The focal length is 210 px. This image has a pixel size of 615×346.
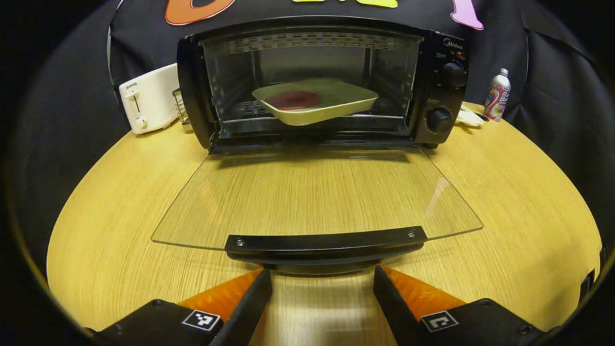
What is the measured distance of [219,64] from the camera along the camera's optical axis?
212 millimetres

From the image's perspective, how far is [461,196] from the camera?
0.184 m

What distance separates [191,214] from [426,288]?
0.708 ft

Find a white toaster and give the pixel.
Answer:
(149,98)

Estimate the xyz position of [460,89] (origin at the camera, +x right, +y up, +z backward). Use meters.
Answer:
(0.172, 0.114, -0.175)

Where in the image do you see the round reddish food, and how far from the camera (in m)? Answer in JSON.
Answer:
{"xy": [293, 100], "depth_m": 0.247}

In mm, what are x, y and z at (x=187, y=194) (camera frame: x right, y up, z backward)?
(-139, -26, -212)

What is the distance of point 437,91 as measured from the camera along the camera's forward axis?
0.600 feet

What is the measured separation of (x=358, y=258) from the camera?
0.124 metres

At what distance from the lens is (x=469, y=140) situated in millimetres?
279

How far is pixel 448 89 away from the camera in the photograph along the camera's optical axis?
17.8cm

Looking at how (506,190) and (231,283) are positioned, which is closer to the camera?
(231,283)

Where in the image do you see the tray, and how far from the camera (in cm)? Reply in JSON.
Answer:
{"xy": [337, 105], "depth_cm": 21.8}

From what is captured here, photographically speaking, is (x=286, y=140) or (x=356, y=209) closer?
(x=356, y=209)

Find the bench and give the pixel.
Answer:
[108, 219]

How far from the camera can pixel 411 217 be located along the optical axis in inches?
6.71

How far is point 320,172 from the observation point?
0.229m

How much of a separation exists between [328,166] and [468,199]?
17.0 centimetres

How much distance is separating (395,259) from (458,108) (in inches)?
8.39

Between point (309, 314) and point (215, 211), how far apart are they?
0.137 meters

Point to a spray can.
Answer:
[497,95]

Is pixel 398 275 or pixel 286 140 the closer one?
pixel 398 275
